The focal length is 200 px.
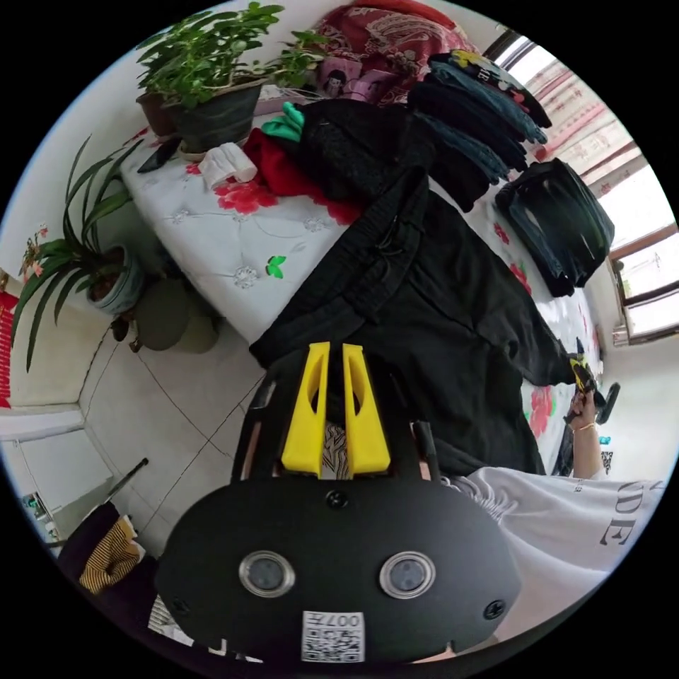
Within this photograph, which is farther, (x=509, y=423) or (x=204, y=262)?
(x=509, y=423)

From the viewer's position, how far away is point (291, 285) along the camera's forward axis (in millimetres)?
299

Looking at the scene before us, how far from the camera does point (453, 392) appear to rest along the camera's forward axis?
0.319m

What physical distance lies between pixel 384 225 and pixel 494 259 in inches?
15.00

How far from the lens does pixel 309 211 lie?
0.335 meters

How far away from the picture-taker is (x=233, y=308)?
29.1 cm

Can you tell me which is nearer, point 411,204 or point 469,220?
point 411,204

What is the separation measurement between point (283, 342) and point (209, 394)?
1.101 meters

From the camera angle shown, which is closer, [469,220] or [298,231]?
[298,231]

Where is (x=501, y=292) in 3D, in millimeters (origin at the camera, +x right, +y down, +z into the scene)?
(426, -140, 416)

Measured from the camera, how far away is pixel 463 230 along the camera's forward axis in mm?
386

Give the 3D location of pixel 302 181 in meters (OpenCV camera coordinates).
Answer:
(-0.082, -0.338, 0.323)

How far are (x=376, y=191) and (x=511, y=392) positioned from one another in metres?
0.528

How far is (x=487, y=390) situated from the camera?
355 mm

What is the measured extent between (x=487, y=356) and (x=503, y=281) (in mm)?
255

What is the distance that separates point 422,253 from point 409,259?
4.2 cm

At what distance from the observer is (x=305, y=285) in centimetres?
29.4

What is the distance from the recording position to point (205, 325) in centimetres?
86.4

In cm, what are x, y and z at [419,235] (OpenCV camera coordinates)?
(15.9, -22.6, 35.4)

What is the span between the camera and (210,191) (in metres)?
0.281

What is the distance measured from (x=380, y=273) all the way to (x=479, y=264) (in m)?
0.312
